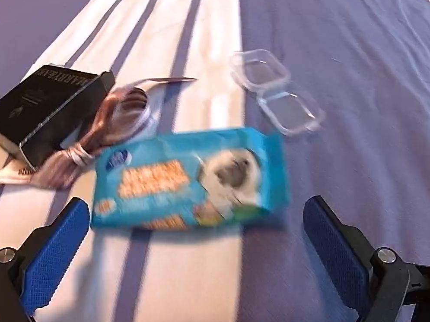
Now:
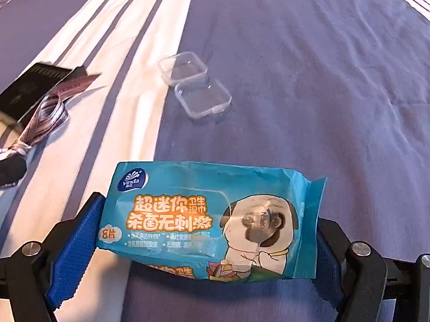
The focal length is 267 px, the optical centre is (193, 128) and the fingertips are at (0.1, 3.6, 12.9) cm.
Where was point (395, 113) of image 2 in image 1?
out of view
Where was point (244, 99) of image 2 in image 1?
[331, 113]
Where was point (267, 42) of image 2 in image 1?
[335, 42]
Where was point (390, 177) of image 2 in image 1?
out of view
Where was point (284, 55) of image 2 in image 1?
[355, 60]
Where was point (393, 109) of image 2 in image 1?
out of view
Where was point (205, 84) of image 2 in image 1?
[287, 91]
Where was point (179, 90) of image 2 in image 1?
[262, 98]
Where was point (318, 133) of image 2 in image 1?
[405, 154]
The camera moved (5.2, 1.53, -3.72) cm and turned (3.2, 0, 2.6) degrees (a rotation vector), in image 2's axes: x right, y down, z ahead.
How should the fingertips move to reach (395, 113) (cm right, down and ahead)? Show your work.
Same point in image 1: out of view, so can't triangulate
Depth by eye: about 17.7 cm
Right of the camera: about 16.9 cm
Down from the camera: about -1.2 cm
From the fingertips = (right, down, depth) - fingertips = (16.9, -1.2, 17.7) - (0.1, 3.6, 12.9) = (16.8, -4.8, 4.8) cm
Between the fingers? no
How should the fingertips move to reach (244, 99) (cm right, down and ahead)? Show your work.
Same point in image 1: (331, 113)
Lens distortion: too large to triangulate
Depth by eye: about 19.5 cm
Right of the camera = (x - centre x) * depth / focal length = (244 - 193) * 19.5 / 267 = 3.7 cm
Down from the camera = (y - centre y) * depth / focal length = (99 - 128) * 19.5 / 267 = -2.1 cm
From the fingertips = (right, down, depth) - fingertips = (3.7, -2.1, 19.5) - (0.1, 3.6, 12.9) = (3.6, -5.7, 6.6) cm
Between the fingers? no
